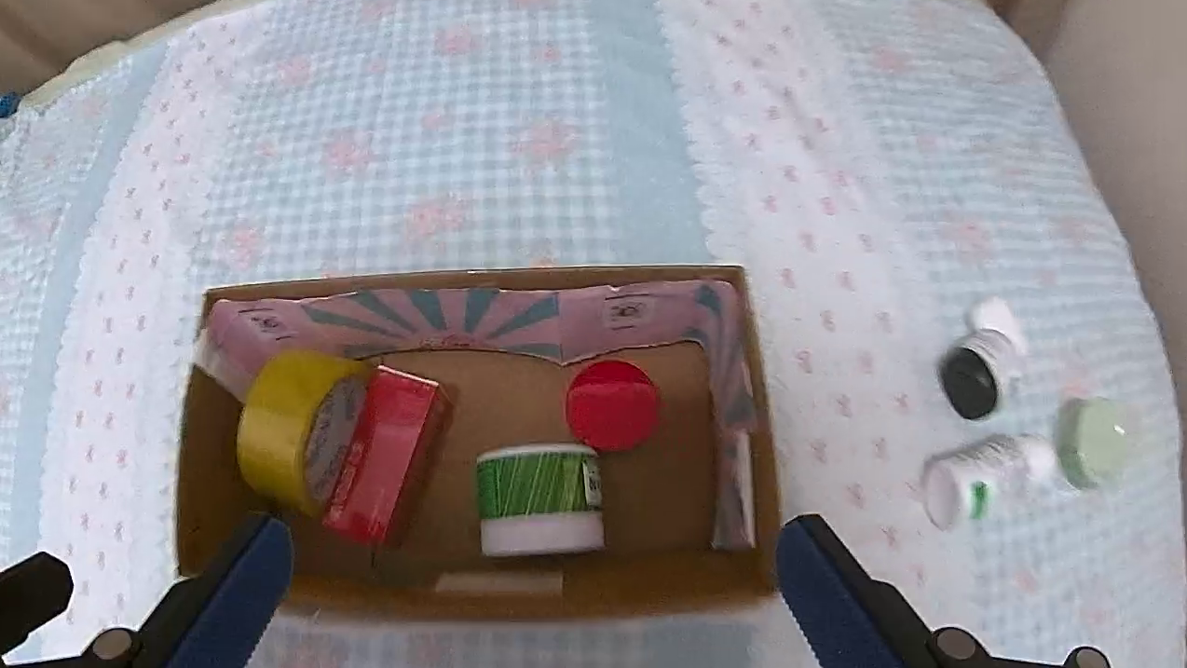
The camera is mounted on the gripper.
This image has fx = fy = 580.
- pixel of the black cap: x=975, y=374
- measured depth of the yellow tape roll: 28.6 cm
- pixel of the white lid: x=539, y=501
